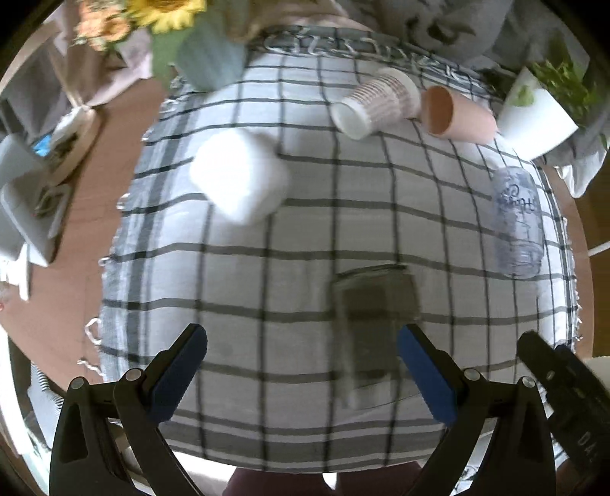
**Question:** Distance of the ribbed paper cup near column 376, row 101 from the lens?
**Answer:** about 0.195 metres

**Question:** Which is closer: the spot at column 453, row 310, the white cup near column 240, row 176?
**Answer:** the white cup near column 240, row 176

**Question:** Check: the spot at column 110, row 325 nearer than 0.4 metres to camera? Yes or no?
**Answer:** yes

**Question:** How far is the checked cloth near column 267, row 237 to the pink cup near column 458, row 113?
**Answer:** about 0.264 metres

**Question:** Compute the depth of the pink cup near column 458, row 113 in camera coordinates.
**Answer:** about 0.190 metres

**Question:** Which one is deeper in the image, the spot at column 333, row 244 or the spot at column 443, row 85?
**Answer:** the spot at column 443, row 85

